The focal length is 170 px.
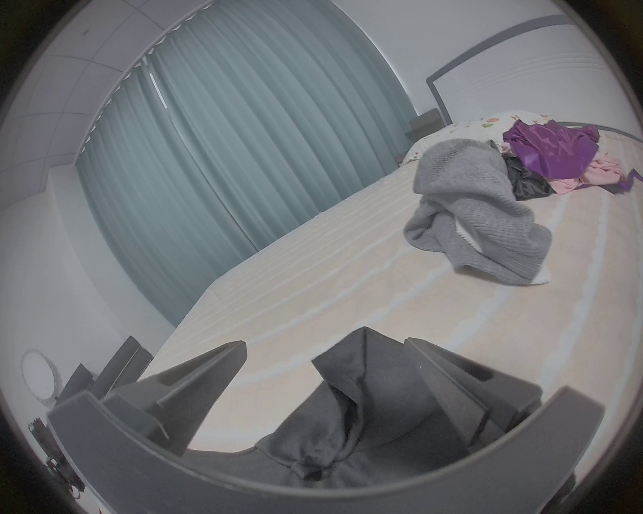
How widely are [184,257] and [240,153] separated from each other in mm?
1061

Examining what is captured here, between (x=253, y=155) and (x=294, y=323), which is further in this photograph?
(x=253, y=155)

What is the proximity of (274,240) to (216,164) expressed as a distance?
2.454ft

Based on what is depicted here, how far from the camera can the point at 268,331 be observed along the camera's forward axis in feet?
0.872

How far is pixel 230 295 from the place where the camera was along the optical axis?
582mm

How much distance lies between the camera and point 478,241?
133 mm

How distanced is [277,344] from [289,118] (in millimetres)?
1364

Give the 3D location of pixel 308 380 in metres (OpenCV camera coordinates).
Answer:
(-0.013, 0.126, 0.154)

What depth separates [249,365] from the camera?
216 mm

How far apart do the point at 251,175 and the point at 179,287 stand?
4.528 feet

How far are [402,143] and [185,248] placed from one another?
207.9 centimetres

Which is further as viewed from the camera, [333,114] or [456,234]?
[333,114]

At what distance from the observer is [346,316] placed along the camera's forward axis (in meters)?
0.208

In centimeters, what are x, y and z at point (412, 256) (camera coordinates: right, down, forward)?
(13.0, -0.1, 23.0)

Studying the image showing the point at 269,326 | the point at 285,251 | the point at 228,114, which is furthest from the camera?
the point at 228,114

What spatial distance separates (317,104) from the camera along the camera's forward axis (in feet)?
3.229

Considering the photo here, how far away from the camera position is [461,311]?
0.127m

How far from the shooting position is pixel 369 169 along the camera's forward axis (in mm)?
1200

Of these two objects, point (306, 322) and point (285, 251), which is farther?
point (285, 251)

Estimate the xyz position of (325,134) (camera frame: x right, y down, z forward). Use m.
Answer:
(0.026, -0.880, 1.077)

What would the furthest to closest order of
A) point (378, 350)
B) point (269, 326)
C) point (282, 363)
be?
point (269, 326) > point (282, 363) > point (378, 350)

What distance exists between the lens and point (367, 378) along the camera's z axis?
0.116 meters

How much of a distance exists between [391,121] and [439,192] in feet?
4.604
